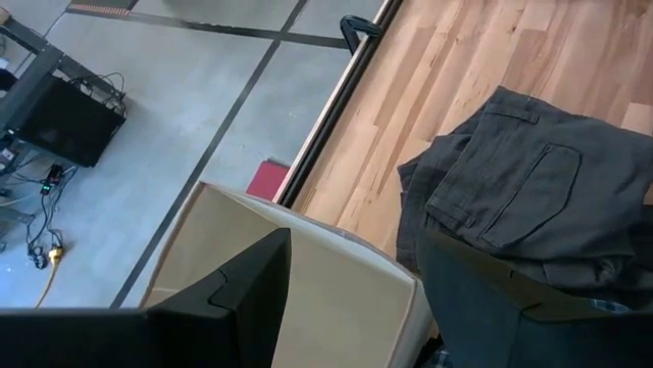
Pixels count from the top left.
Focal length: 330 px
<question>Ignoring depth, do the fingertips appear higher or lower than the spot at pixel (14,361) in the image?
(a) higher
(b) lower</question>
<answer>a</answer>
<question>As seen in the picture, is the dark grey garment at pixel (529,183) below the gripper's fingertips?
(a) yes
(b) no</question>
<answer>b</answer>
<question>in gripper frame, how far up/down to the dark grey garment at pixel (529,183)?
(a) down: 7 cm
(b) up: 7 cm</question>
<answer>a</answer>
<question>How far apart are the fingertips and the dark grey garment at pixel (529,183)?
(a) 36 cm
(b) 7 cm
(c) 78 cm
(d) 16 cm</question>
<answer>a</answer>
